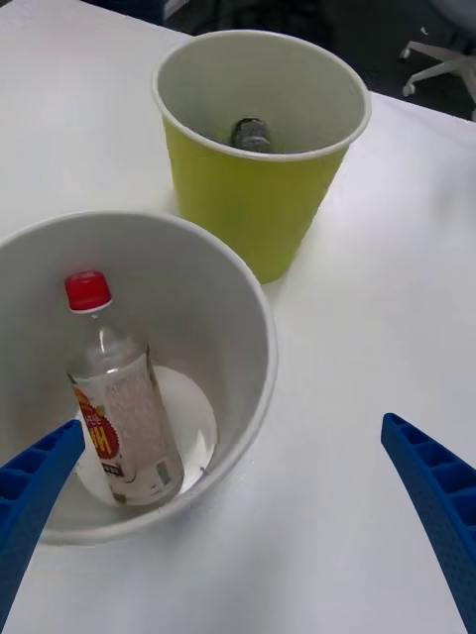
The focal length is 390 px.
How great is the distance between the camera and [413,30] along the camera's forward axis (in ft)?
8.16

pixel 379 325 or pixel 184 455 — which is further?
pixel 379 325

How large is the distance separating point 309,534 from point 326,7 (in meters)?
3.21

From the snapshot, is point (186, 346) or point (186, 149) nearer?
point (186, 149)

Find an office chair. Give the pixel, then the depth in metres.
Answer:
(437, 49), 2.261 metres

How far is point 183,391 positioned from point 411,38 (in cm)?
297.6

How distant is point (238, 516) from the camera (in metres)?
0.39

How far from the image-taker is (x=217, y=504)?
39.2 cm

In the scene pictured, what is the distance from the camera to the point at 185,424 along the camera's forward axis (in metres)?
0.40

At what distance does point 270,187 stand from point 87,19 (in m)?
0.79

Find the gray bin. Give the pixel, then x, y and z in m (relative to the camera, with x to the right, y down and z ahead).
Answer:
(225,286), at (-0.008, -0.023, 0.273)

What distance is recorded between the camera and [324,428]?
0.44 metres

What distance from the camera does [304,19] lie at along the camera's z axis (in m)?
2.48

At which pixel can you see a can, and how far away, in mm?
[252, 133], 459 mm

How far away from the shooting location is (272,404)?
0.45 m

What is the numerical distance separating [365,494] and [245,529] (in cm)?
13.2

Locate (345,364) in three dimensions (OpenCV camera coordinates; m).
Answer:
(0.134, 0.056, 0.480)

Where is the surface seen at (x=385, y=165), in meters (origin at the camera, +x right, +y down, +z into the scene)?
(0.257, -0.265, 0.670)

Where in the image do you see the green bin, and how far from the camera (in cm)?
[252, 199], 36.4 cm

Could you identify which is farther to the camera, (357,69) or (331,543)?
(357,69)

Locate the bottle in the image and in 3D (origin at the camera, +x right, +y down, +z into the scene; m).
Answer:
(120, 405), at (-0.084, 0.062, 0.280)

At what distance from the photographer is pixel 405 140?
70.9 cm
